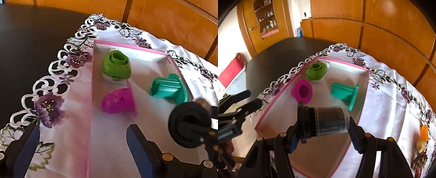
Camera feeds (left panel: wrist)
Which one is more distant from the lens: the spot at (x=41, y=91) or the spot at (x=73, y=160)? spot at (x=41, y=91)
Judging from the image, how far is the spot at (x=48, y=7) from the tablecloth at (x=64, y=130) (cm)? Digits only. 51.6
Distance of the tablecloth at (x=64, y=130) from camera < 30 centimetres? Return a boolean. true
At what distance from the camera does the spot at (x=118, y=134) appear (cm)? Digits only. 20.4
Can you tell how far the spot at (x=59, y=95) is from the camera (cm)? Digits only. 22.7
Tell me the distance from the viewpoint to the spot at (x=191, y=154). (Unit: cm) Digits only. 20.4
Please report the distance between the lens and the spot at (x=48, y=7). (Unit: cm) Digits only. 49.9
What's the distance to the spot at (x=205, y=135) from the camera position (cm)? Digits only. 13.5
